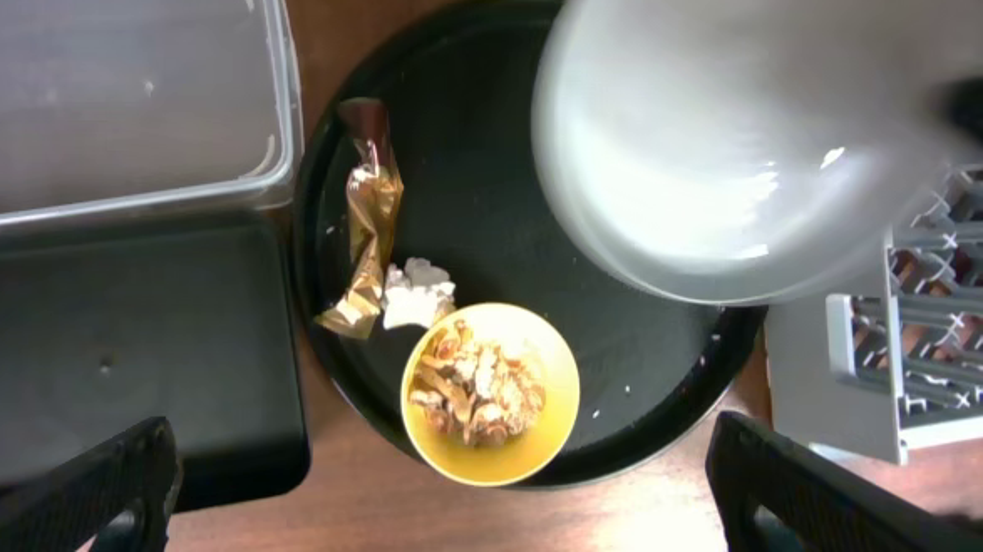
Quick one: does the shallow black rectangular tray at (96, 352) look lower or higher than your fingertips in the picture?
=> Higher.
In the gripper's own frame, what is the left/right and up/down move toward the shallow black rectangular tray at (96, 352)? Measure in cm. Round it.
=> 24 cm left and 15 cm down.
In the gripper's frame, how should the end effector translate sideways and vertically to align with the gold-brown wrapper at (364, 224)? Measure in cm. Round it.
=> 6 cm left and 7 cm down.
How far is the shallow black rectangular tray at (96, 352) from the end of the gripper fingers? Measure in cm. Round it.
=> Approximately 36 cm.
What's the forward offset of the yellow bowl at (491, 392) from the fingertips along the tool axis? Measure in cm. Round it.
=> Approximately 23 cm.
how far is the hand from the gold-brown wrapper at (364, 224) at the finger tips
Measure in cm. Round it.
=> Approximately 28 cm.
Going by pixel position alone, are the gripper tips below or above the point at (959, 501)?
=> Above.
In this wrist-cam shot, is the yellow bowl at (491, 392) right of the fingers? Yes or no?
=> Yes.
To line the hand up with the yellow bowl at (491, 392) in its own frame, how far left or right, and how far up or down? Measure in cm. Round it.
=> 3 cm right and 19 cm down.
